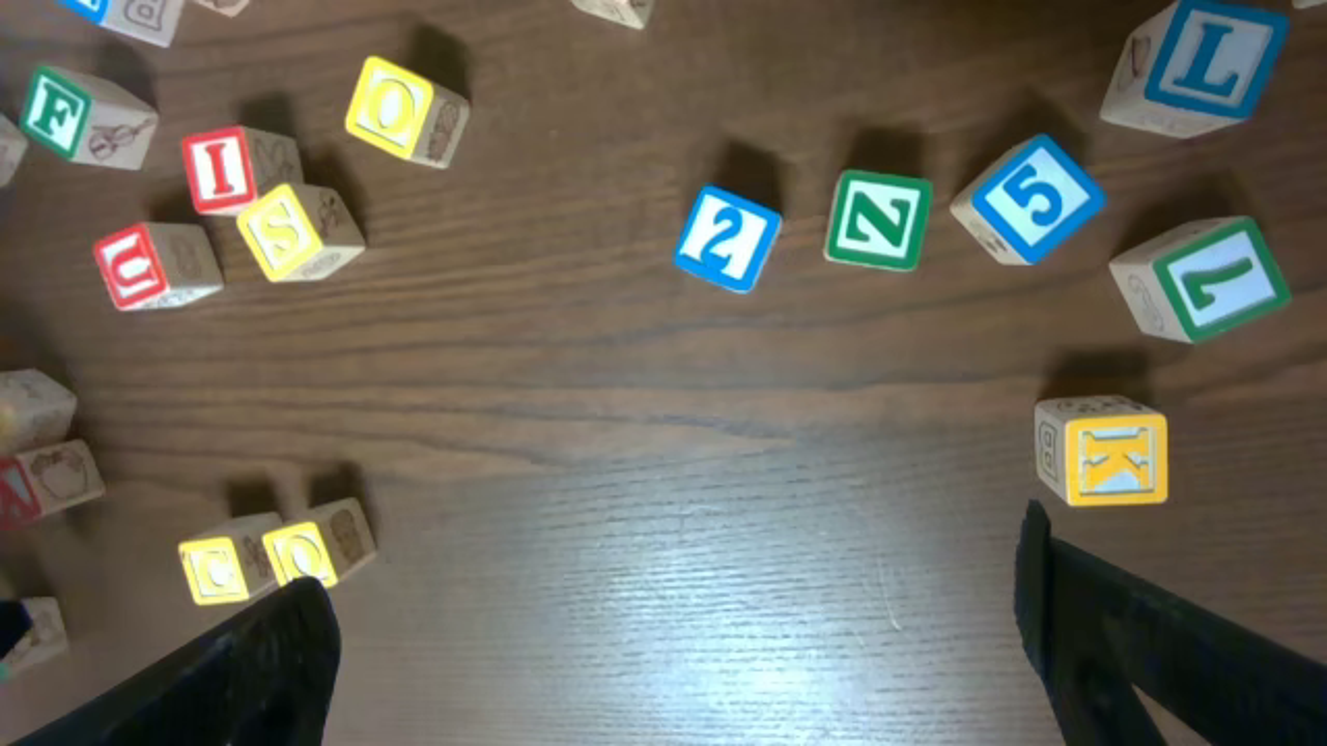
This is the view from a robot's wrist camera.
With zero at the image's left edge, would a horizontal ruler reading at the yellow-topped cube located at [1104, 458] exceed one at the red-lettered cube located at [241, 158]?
yes
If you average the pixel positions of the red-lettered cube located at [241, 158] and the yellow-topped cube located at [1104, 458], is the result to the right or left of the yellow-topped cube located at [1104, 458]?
left
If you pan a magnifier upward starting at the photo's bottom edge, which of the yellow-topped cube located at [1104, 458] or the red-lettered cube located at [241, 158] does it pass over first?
the yellow-topped cube
